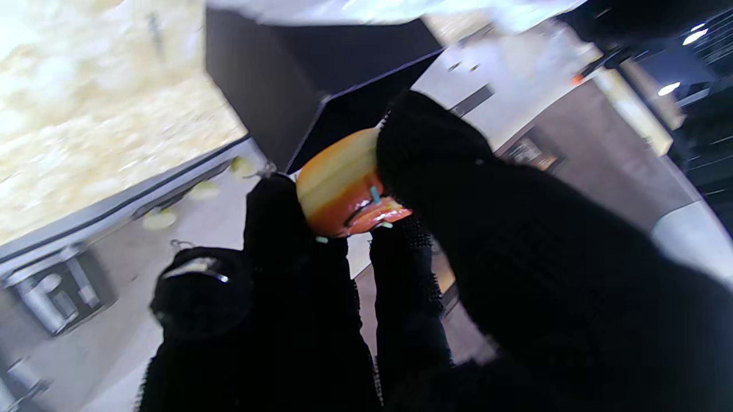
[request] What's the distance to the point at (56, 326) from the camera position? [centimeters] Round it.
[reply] About 42 cm.
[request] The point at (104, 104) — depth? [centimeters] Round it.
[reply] About 29 cm.
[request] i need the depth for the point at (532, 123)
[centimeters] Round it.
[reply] About 89 cm.
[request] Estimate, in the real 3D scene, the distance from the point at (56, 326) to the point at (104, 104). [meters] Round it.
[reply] About 0.33 m.
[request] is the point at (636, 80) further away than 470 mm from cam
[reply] Yes.
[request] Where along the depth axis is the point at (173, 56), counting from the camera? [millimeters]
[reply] About 293 mm.
